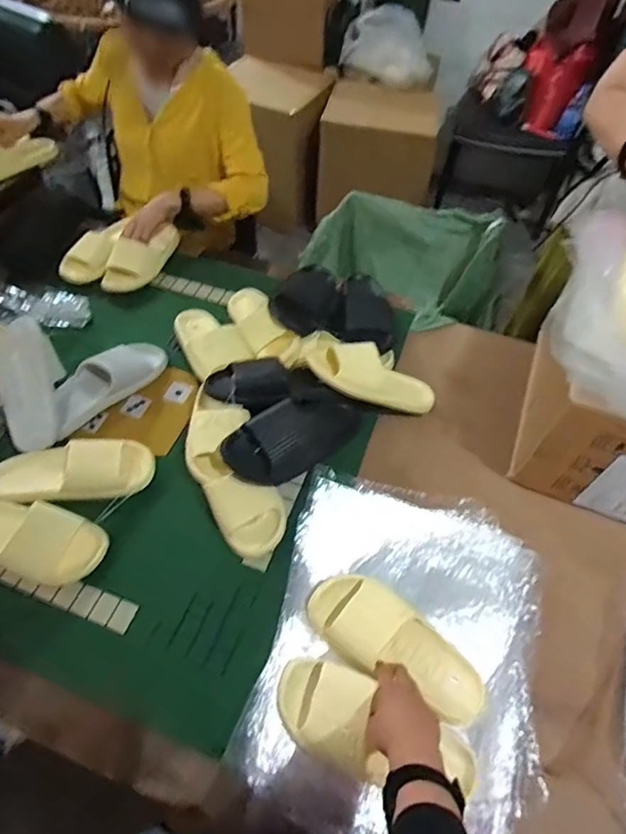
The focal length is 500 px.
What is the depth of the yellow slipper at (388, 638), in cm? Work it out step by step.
Opposite edges: (318, 585), (480, 713)
Actual span across the view: about 27.3 cm
Apparent span = sqrt((480 - 318)^2 + (713 - 585)^2) = 206 px
Depth = focal length * actual span / apparent span = 500 * 27.3 / 206 = 66.3 cm
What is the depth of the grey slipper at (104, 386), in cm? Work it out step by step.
Opposite edges: (57, 425), (166, 354)
Actual span across the view: about 24.3 cm
Apparent span = sqrt((166 - 57)^2 + (425 - 354)^2) = 130 px
Depth = focal length * actual span / apparent span = 500 * 24.3 / 130 = 93.5 cm
